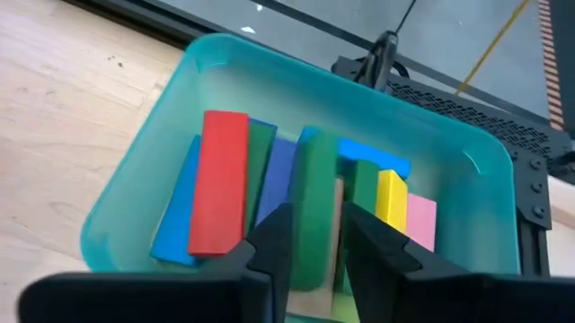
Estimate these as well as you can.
distance gripper fingertips→the teal plastic tray @ (135, 194)? No need to be exact. Use a full sentence.
The Euclidean distance from the gripper fingertips to the teal plastic tray @ (135, 194) is 8 centimetres.
